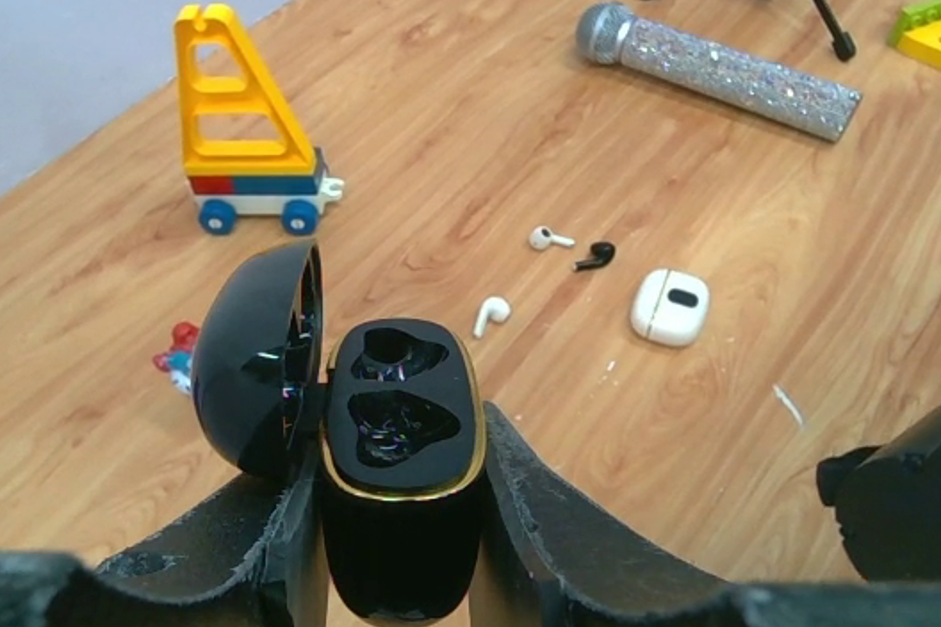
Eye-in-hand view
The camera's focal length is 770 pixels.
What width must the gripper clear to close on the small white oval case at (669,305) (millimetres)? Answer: 43 millimetres
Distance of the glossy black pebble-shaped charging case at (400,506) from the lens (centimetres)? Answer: 9.5 centimetres
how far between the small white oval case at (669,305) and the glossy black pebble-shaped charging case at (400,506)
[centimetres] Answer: 42.3 centimetres
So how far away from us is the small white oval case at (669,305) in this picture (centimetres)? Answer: 48.4 centimetres
